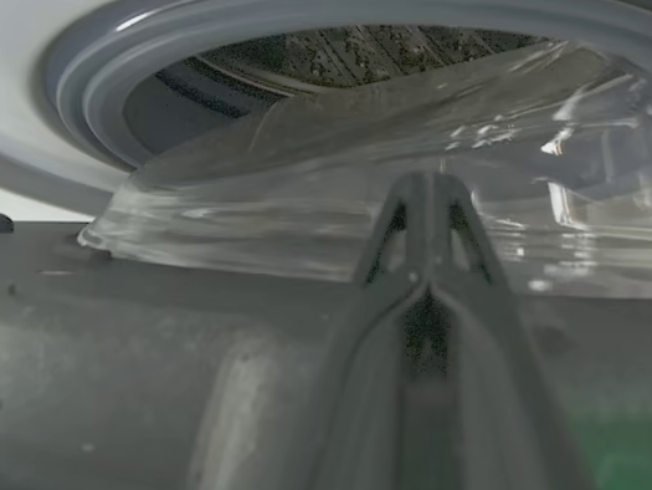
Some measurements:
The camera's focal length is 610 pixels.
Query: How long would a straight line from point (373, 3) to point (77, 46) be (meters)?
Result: About 0.107 m
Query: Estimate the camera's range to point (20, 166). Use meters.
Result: About 0.357 m
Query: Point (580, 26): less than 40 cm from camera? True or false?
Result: True
